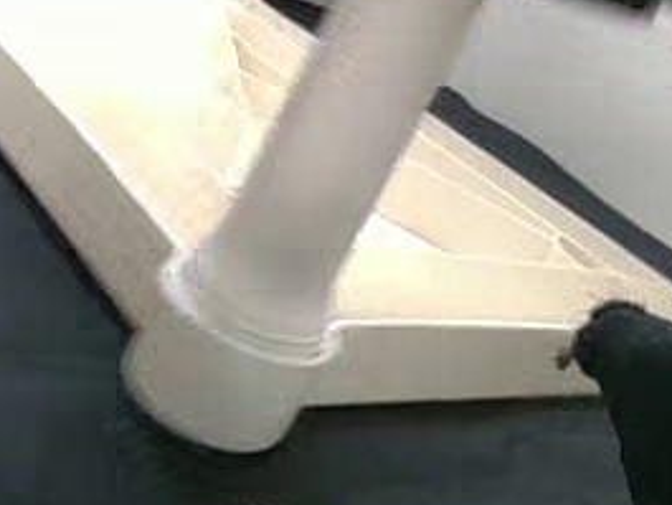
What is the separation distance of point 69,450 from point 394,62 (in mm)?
131

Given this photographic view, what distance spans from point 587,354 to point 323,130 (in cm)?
16.7

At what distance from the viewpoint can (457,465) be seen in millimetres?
355

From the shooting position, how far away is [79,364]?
0.307 metres

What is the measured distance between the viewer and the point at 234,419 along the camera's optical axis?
29.2 centimetres

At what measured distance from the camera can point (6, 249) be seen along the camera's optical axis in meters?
0.349

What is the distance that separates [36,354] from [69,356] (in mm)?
11

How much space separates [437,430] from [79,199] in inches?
5.93

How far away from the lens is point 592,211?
2.770 feet

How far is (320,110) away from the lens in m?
0.270

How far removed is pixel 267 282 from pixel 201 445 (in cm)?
5.3

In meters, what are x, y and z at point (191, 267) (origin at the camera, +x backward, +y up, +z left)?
(-0.295, -0.005, 0.042)

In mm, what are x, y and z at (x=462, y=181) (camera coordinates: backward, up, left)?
(-576, 39, -68)

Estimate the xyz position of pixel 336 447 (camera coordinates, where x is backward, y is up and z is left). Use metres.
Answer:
(-0.331, -0.062, 0.001)

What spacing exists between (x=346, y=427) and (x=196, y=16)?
447 millimetres

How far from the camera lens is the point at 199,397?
28.9 centimetres

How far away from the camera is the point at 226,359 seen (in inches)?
11.17

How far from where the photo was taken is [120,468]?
27.1cm
